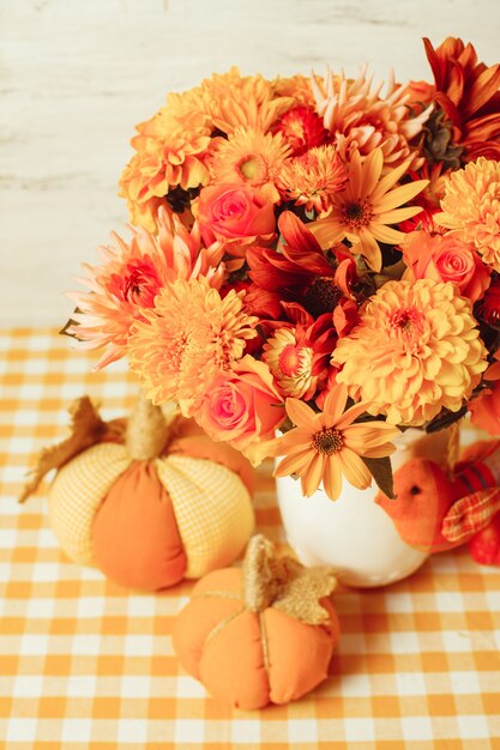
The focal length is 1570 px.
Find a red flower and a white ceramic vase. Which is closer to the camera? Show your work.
Red flower: pixel (301, 270), depth ≈ 89.2 cm
White ceramic vase: pixel (354, 524), depth ≈ 109.7 cm
Compare the depths: 89.2 < 109.7
Answer: red flower
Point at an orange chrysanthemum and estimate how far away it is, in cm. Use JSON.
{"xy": [138, 282], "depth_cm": 91.3}
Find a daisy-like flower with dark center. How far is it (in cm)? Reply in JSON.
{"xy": [330, 445], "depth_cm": 88.3}
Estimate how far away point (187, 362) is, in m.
0.883
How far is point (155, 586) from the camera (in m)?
1.168
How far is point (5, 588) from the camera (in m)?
1.194
